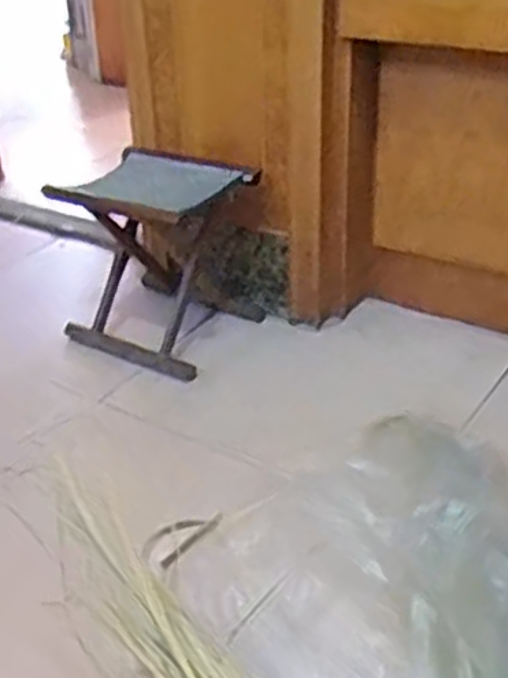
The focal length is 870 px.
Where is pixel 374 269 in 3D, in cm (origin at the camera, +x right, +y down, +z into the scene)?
(24.7, -14.4, 180.2)

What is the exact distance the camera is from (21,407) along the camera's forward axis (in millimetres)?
1614

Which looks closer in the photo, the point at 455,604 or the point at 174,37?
the point at 455,604

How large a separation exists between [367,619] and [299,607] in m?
0.10

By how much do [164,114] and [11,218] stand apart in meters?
0.72

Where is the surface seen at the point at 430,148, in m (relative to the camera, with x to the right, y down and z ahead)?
(0.330, -0.356, 1.646)

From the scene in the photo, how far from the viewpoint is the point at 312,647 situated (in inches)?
40.72

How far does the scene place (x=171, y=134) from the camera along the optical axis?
1873 millimetres

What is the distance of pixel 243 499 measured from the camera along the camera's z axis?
1248 mm

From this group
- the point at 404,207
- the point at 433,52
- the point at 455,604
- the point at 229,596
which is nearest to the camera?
the point at 455,604

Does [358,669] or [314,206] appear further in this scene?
[314,206]

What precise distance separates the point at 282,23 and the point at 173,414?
2.379ft

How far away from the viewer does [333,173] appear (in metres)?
1.72

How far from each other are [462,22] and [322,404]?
81.0cm

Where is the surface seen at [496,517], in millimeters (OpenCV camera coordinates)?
(283, 208, 1025)

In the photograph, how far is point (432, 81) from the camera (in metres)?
1.58

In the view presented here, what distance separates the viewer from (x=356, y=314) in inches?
72.21

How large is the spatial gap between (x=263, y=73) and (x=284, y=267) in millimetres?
391

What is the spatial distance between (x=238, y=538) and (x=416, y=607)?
10.57 inches

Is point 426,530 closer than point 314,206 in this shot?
Yes

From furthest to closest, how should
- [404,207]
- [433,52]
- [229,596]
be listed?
[404,207] → [433,52] → [229,596]

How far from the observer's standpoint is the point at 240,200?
173.2cm

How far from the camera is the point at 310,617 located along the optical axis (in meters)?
1.04
